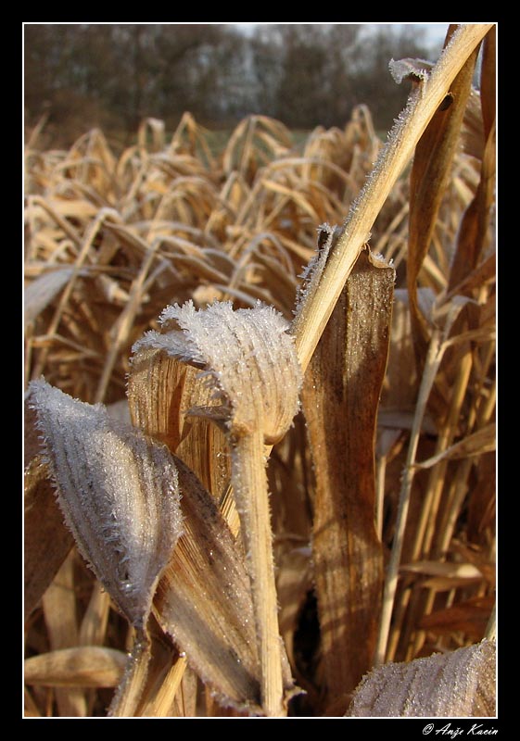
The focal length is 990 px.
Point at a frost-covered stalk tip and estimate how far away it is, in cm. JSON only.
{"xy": [250, 426], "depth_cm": 28.5}
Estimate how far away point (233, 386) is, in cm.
28.6
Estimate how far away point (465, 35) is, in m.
0.368
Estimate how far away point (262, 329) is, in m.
0.296
